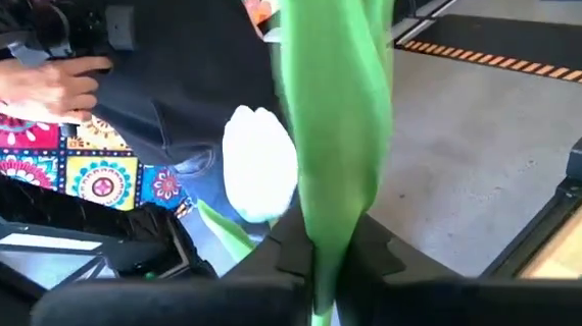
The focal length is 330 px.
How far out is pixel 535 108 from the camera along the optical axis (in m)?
1.679

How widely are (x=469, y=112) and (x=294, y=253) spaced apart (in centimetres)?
203.9

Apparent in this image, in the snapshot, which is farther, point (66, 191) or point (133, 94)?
point (66, 191)

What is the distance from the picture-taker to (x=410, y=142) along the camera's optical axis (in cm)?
182.1

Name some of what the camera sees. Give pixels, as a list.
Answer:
- white blossom (257, 166)

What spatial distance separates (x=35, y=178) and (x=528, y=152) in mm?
2123

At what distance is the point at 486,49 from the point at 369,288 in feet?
8.623

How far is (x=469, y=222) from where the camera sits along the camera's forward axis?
137.0 cm

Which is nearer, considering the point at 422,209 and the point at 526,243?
the point at 526,243

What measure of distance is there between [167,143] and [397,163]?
4.585ft

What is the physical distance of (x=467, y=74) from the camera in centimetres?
208.3

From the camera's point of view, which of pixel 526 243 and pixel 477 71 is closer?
pixel 526 243

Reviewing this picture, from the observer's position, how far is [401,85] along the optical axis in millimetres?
2255

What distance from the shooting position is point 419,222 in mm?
1447

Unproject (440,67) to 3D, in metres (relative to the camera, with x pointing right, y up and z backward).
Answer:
(1.020, 0.651, -2.245)

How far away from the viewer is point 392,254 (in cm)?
6.6

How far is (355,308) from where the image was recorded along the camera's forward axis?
0.251ft

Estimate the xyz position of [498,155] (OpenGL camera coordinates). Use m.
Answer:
(0.976, 0.036, -1.555)
